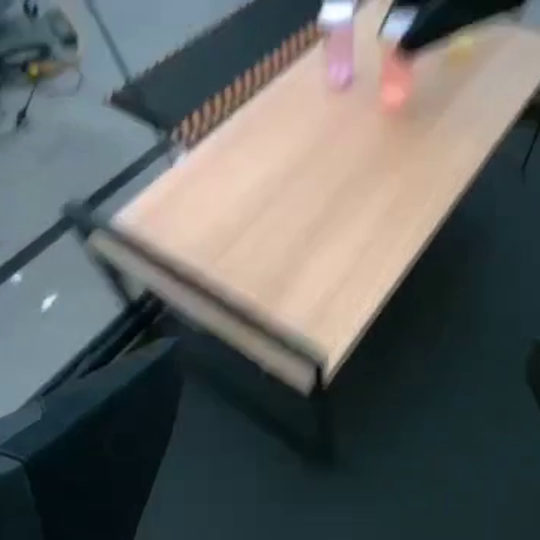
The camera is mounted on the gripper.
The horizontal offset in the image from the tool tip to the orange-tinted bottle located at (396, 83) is 54 millimeters to the right.
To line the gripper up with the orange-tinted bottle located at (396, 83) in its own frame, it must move 66 millimeters up.
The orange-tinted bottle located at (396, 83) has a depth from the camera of 355 millimeters.
